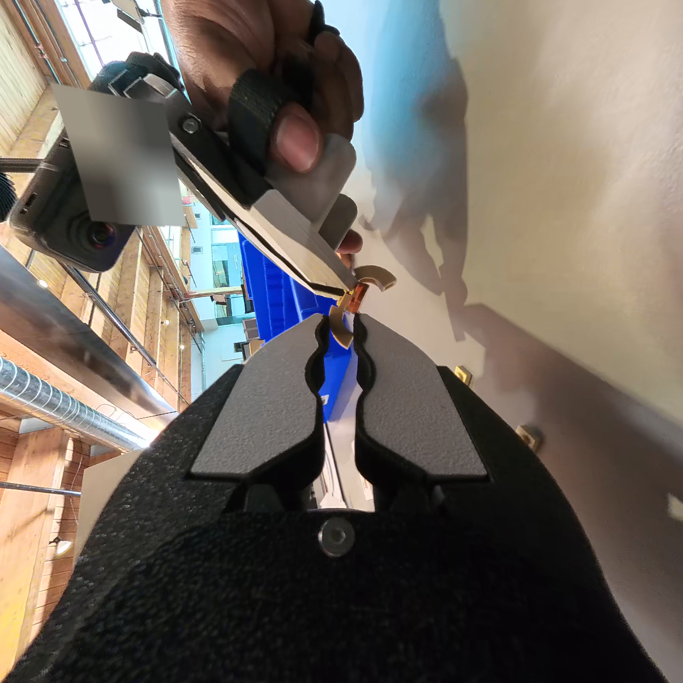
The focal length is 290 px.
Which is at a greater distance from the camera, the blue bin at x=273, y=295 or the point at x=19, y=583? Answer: point at x=19, y=583
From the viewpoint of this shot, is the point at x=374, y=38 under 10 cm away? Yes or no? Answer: No.
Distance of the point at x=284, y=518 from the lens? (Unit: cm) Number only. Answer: 5.2
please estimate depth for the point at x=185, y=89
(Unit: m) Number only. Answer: 0.141
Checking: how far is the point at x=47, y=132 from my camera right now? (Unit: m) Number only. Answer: 3.592
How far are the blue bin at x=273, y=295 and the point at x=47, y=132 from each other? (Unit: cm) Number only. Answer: 536.9
